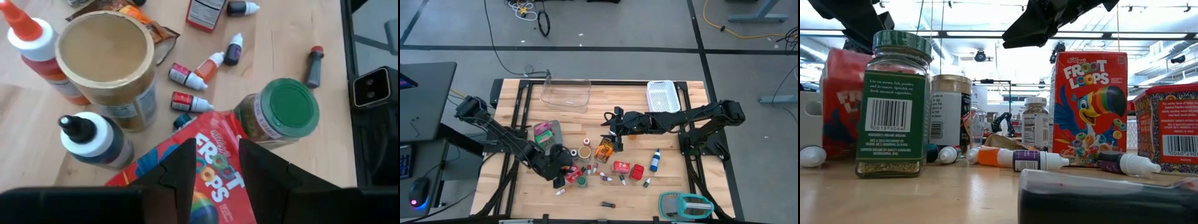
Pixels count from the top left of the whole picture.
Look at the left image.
In the end effector's frame, what is the left/right and up/down move toward the green-lidded jar at (280, 115)?
Answer:
right 4.4 cm; up 0.8 cm
how much further forward from the jaw tips to the green-lidded jar at (280, 115)
Answer:
3.0 cm
